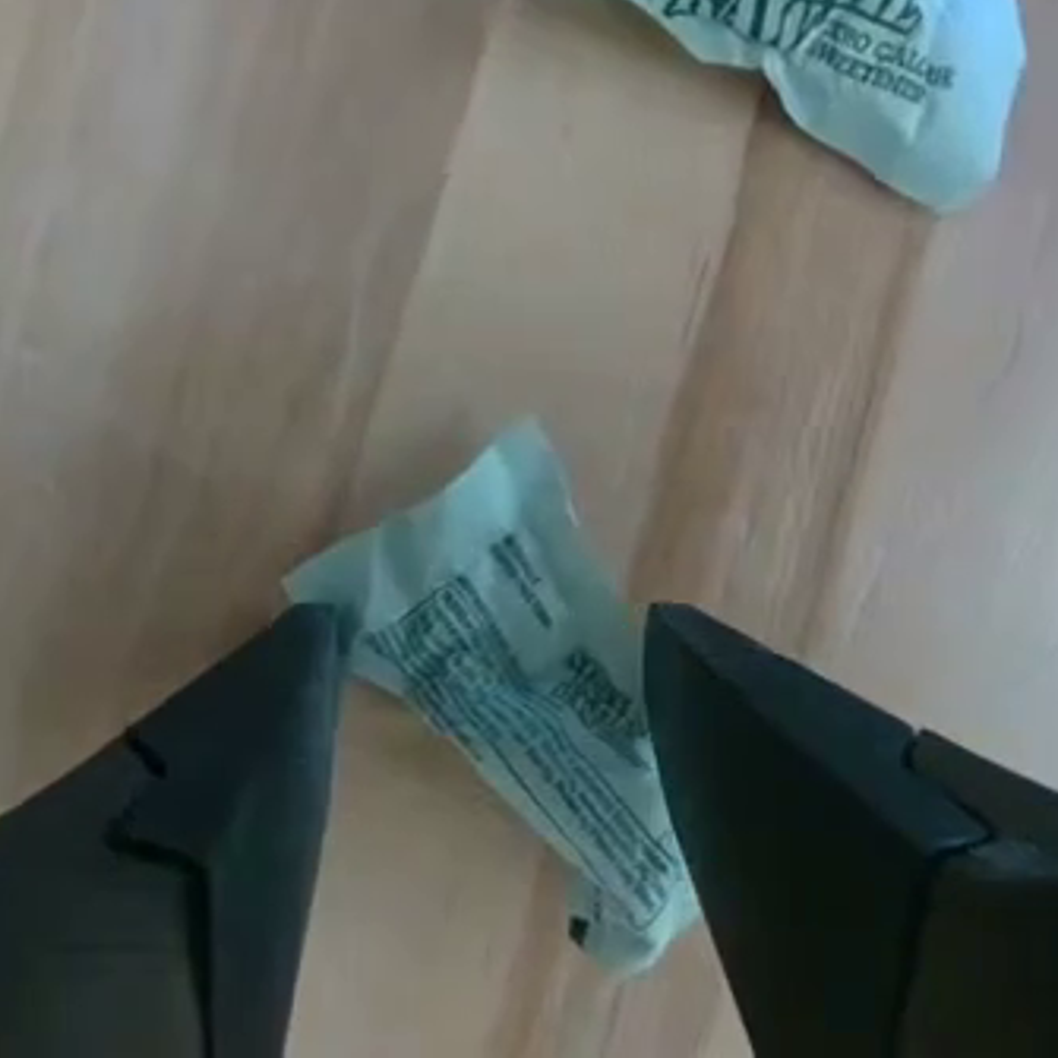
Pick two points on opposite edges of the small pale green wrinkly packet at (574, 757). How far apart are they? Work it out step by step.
Real size ≈ 5.5 cm
Endpoints: (414, 511), (684, 926)
Size in pixels = sqrt((684 - 414)^2 + (926 - 511)^2) = 495 px
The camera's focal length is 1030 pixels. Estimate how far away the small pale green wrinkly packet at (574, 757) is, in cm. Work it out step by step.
Distance from the camera = focal length * real size / size in pixels = 1030 * 5.5 / 495 = 11.4 cm
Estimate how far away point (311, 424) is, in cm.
10.5
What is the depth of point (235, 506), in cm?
10.5
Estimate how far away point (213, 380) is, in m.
0.104
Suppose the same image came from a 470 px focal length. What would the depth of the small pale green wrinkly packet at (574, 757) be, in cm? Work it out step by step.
Distance from the camera = focal length * real size / size in pixels = 470 * 5.5 / 495 = 5.2 cm
